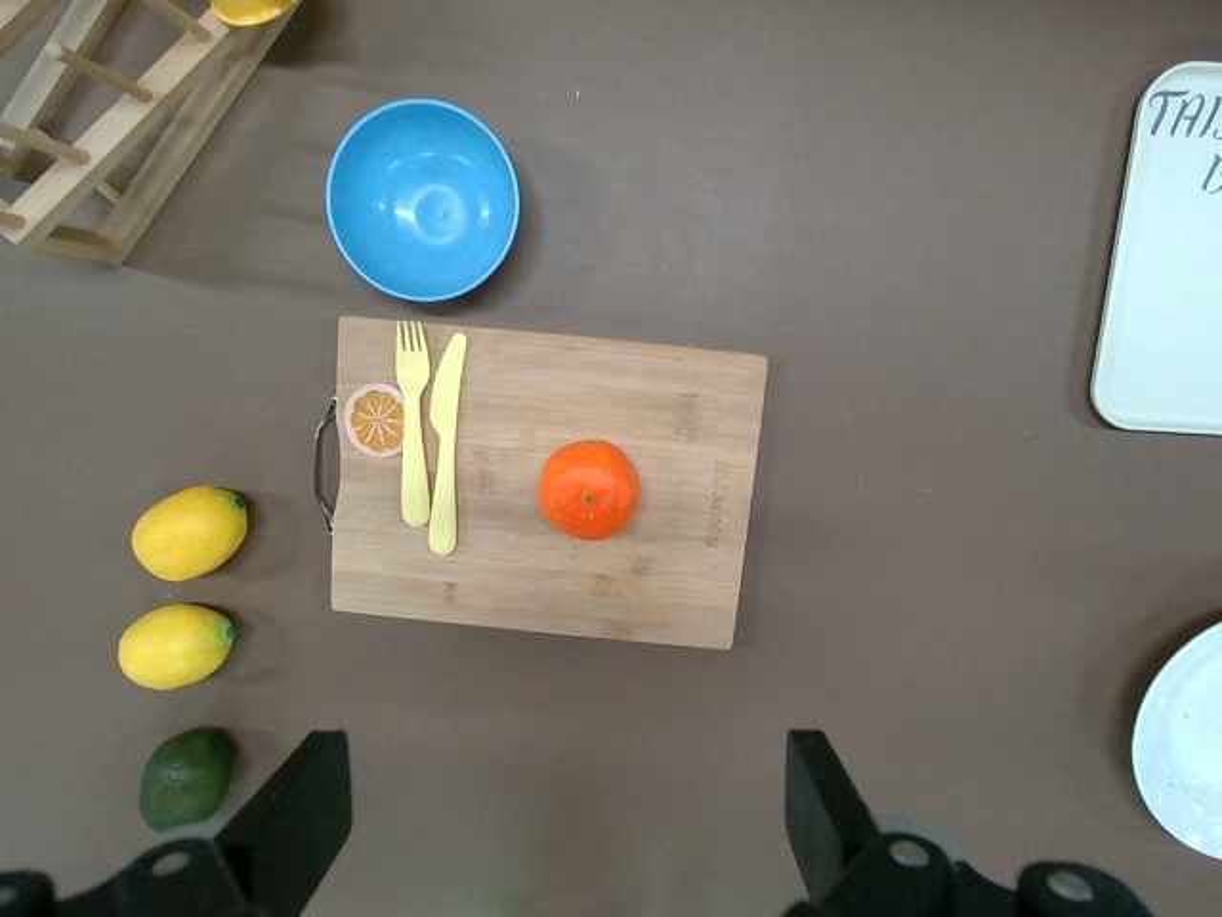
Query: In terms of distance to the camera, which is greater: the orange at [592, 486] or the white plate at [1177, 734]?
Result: white plate
